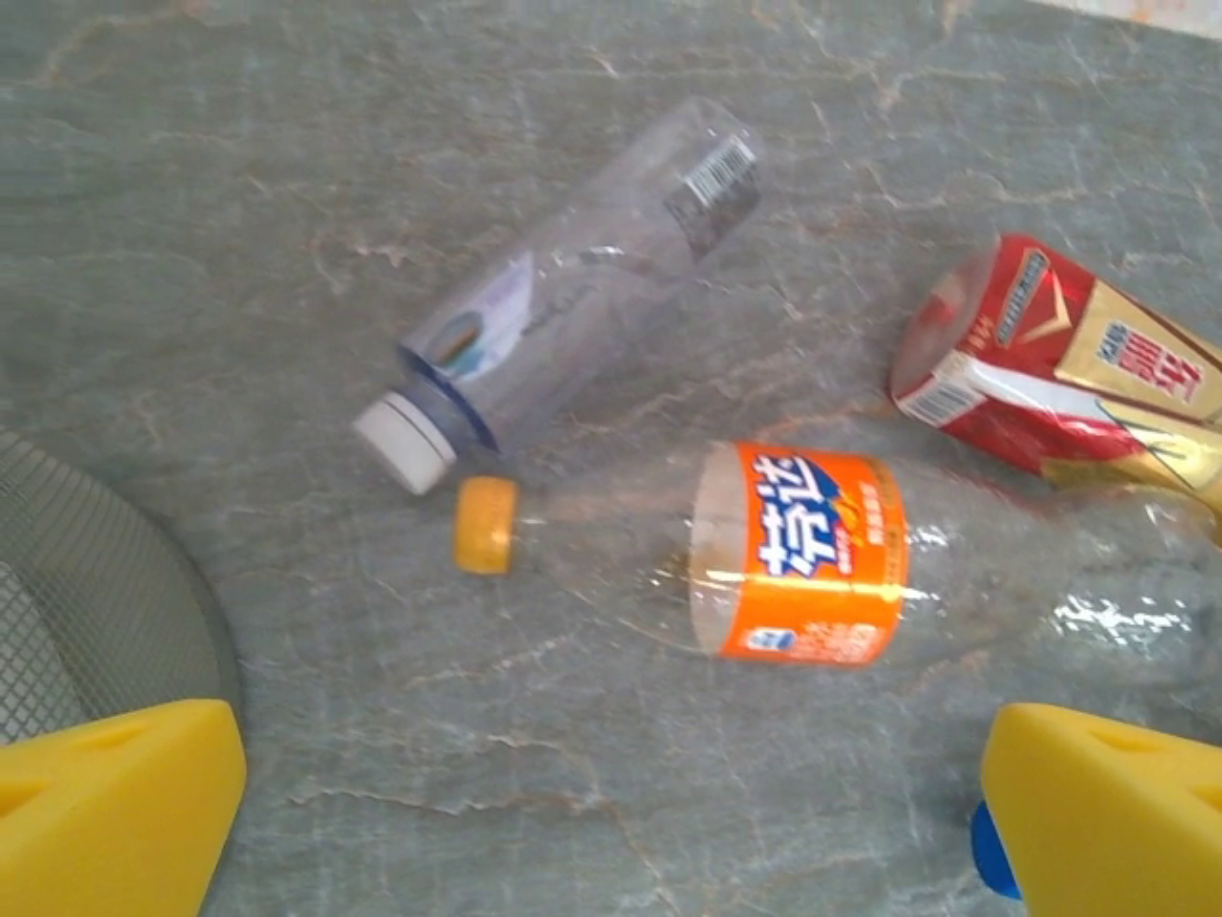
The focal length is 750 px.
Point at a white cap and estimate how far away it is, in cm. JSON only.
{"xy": [407, 444], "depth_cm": 23.7}
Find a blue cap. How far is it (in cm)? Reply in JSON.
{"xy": [984, 849], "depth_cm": 24.2}
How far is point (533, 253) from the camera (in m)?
0.253
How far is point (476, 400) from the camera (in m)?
0.237
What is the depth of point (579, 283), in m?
0.253
